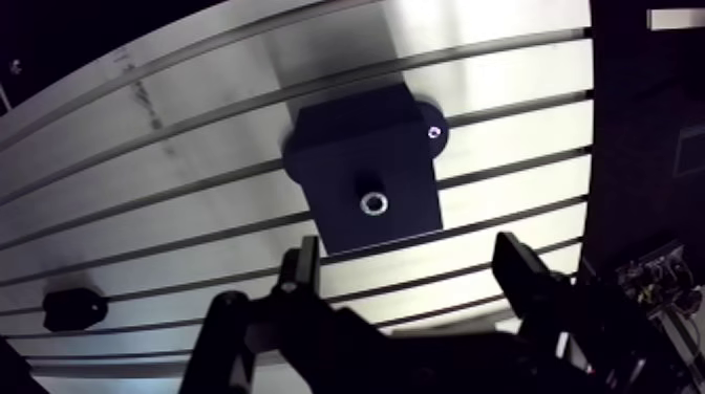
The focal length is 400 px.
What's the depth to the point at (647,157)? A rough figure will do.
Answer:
Approximately 1355 mm.
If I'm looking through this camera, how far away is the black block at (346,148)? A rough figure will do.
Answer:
211 mm or so.
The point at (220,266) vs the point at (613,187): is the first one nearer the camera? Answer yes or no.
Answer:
Yes
